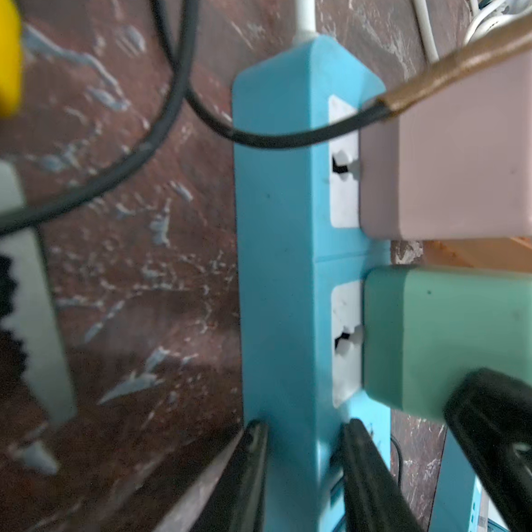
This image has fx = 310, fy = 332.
Q1. how far till the fingertips are even with the pink charger @ <454, 159>
I need it in millimetres. A rough figure will do. Just the number.
A1. 20

Q2. Give the along-axis distance from the fingertip plane to the blue power strip @ <299, 256>. I need it in millimetres. A rough figure will do. Just the number.
A2. 13

Q3. Homework: in the wrist camera image, how far above or below the gripper axis is the blue power strip @ <299, 256>? I need it in millimetres. A rough figure will do. Just the number. Positive means down.
A3. -51

Q4. Vertical offset of the pink charger @ <454, 159> w.r.t. gripper axis, end-effector frame. I need it in millimetres. A rough figure will do. Just the number. Use signs: + is down.
A4. -73

Q5. Give the horizontal offset in the image from the fingertips to the pink charger @ <454, 159>. I need it in millimetres. A rough figure will do. Just the number. Use signs: + is left.
A5. -40

